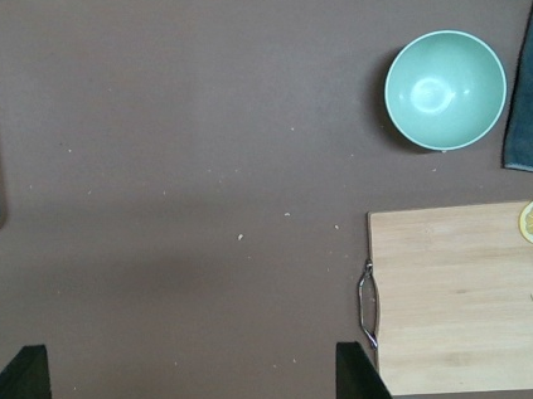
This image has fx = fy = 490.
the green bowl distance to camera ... 58.3 cm
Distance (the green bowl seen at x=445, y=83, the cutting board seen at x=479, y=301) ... 27.2 cm
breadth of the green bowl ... 13.1 cm
